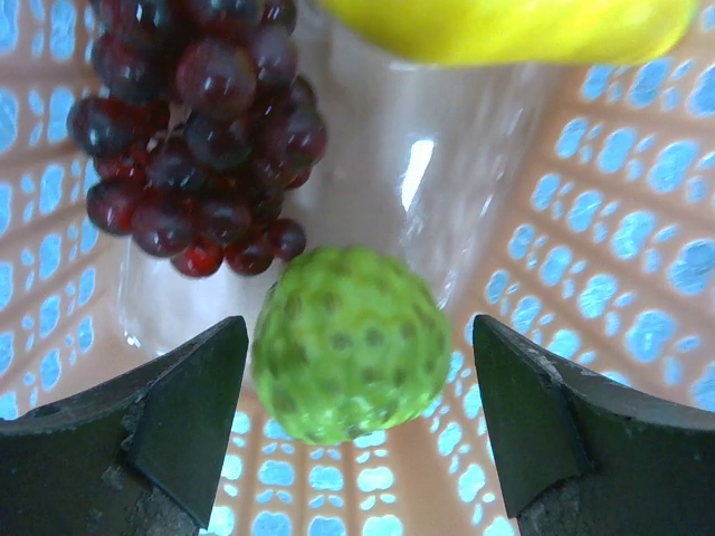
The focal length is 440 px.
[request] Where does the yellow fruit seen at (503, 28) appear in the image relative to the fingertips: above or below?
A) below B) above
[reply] B) above
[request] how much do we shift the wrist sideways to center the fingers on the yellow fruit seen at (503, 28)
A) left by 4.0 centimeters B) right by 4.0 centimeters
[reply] B) right by 4.0 centimeters
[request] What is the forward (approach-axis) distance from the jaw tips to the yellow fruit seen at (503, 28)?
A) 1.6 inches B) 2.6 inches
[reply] A) 1.6 inches
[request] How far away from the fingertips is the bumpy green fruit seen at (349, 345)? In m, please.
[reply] 0.013 meters
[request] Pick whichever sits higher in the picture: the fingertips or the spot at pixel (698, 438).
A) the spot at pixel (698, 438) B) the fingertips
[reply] B) the fingertips
